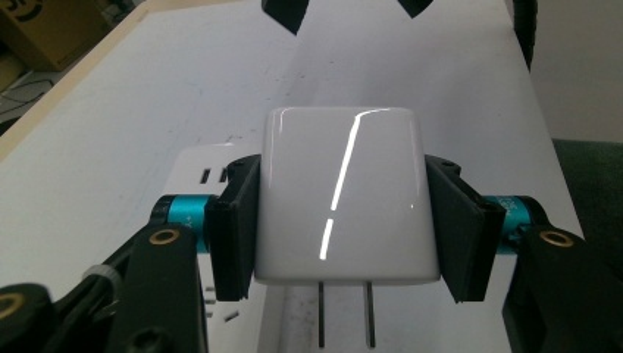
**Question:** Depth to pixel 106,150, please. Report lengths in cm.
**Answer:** 30.5

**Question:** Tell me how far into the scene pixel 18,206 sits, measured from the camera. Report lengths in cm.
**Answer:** 28.1

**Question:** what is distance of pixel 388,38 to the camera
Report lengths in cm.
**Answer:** 32.7

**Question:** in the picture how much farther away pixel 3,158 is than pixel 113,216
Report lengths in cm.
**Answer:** 8.9

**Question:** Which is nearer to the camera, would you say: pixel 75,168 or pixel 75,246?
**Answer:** pixel 75,246

